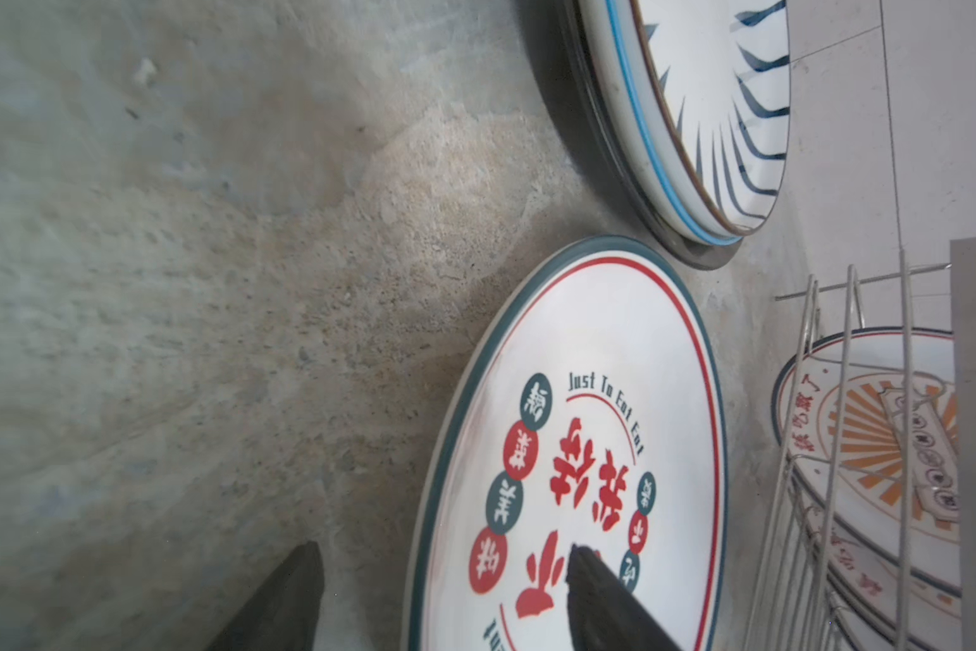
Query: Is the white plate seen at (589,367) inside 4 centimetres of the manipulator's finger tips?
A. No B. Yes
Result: A.
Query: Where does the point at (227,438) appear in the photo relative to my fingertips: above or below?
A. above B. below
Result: A.
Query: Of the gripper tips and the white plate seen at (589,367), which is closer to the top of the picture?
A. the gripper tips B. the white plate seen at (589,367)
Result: B.
